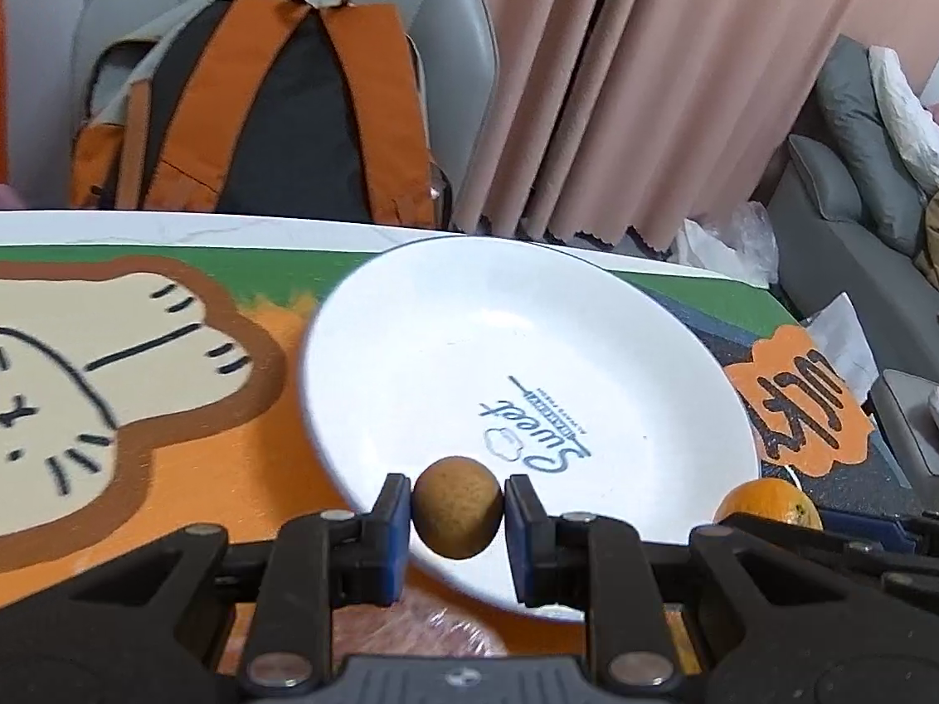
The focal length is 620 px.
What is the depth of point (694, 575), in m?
0.090
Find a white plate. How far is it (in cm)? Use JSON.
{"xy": [515, 356], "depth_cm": 30.8}
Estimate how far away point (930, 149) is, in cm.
142.1
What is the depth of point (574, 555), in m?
0.102
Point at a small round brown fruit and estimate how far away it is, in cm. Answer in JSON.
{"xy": [455, 494], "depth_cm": 12.2}
